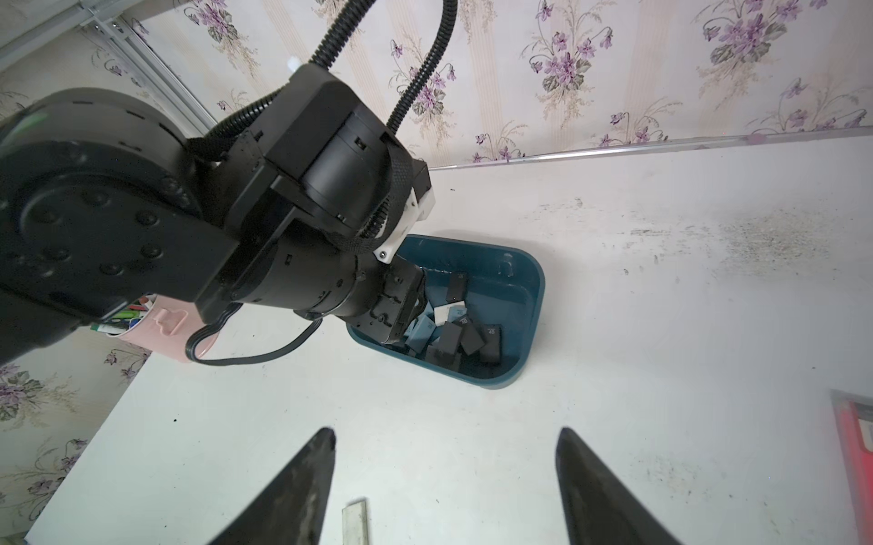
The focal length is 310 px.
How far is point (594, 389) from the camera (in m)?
0.338
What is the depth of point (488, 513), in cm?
30.8
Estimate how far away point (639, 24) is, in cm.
41.6
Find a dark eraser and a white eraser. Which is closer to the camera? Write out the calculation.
Dark eraser: at (489, 353), depth ≈ 37.9 cm
White eraser: at (441, 311), depth ≈ 43.2 cm
Depths: 37.9 < 43.2
Closer: dark eraser
